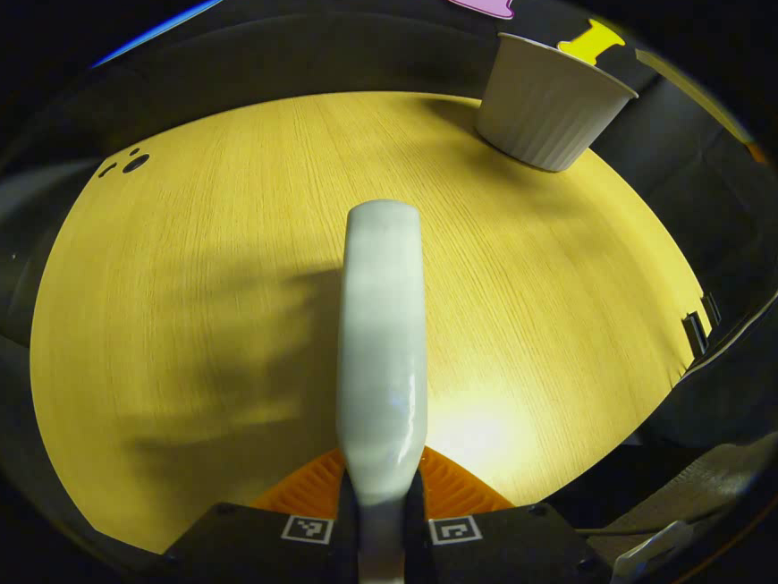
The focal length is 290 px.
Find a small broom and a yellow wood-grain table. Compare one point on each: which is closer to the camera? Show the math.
Small broom: pixel (382, 339), depth ~ 10.8 cm
Yellow wood-grain table: pixel (209, 286), depth ~ 19.9 cm
Depths: 10.8 < 19.9
Closer to the camera: small broom
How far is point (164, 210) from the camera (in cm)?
21.0
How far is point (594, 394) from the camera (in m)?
0.210
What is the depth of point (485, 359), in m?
0.210
